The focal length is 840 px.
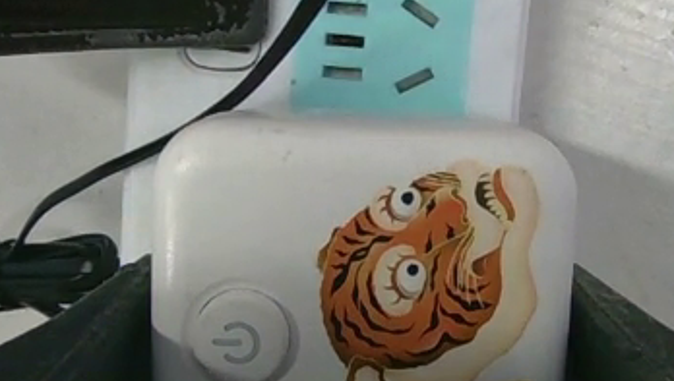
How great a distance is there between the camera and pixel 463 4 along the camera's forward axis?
16.4cm

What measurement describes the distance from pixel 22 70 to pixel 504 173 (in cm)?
19.6

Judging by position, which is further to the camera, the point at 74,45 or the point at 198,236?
the point at 74,45

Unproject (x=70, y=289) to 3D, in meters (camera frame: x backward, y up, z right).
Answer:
(-0.185, -0.021, -0.057)

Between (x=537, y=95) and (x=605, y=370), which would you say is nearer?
(x=605, y=370)

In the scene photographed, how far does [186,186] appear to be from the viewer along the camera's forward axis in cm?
11.1

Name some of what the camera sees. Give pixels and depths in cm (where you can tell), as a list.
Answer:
- teal outlet [382, 35]: 16.5 cm
- thin black cable [268, 62]

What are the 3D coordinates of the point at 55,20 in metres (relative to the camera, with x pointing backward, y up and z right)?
(-0.148, 0.030, -0.049)

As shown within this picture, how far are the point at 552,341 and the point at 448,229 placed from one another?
0.067ft

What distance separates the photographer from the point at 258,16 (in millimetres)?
161

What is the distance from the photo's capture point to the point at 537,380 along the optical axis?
4.32 inches

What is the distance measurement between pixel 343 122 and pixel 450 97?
5.9cm

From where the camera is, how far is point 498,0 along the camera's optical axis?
164 millimetres

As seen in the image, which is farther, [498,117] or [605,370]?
[498,117]

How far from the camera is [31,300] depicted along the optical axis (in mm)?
189

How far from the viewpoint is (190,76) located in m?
0.170

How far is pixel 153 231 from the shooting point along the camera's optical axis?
0.113m

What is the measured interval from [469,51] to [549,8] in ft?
0.106
